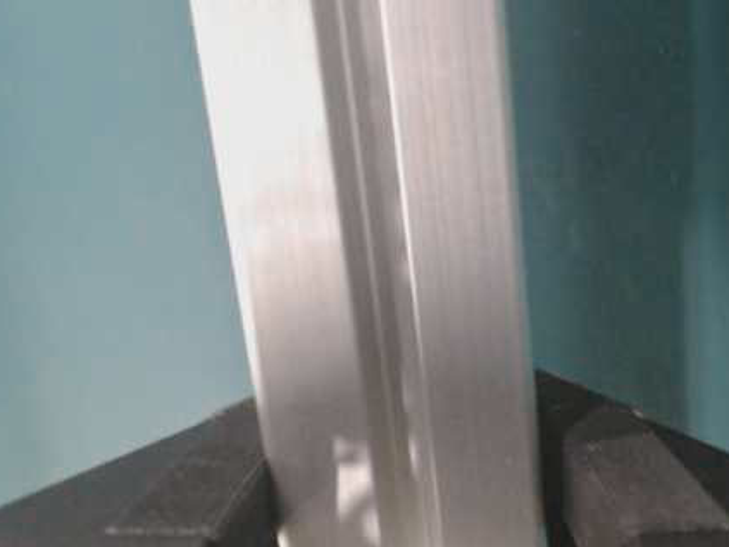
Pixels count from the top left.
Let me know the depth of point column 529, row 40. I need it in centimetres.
about 18.5 cm

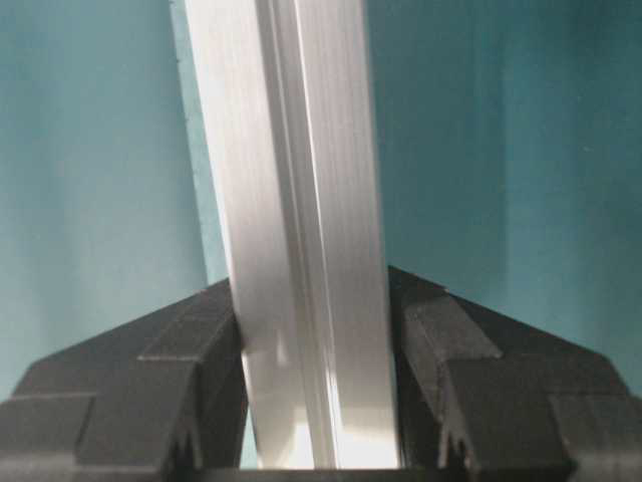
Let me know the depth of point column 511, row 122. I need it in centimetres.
about 22.1 cm

